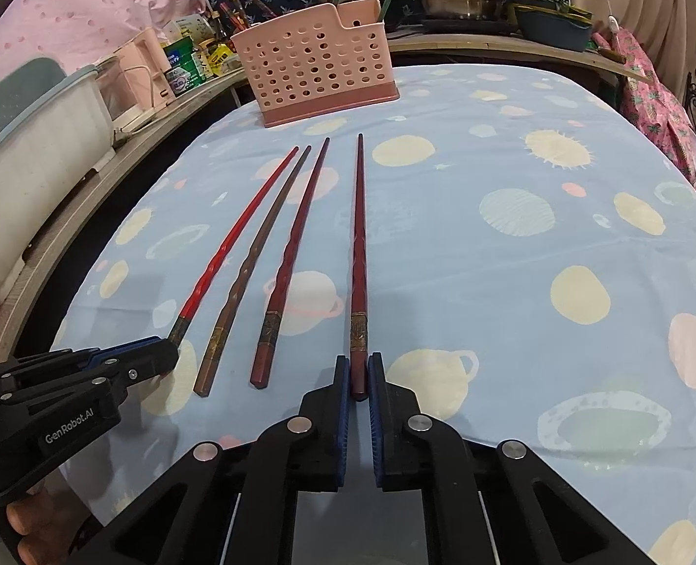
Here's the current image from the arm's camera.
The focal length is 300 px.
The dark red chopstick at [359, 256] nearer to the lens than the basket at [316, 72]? Yes
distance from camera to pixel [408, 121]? 27.2cm
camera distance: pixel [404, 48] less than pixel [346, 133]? No
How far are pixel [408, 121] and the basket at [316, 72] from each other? 13.9cm
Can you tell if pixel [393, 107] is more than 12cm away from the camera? Yes
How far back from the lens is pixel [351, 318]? 14.4cm
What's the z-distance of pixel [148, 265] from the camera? 23.2cm
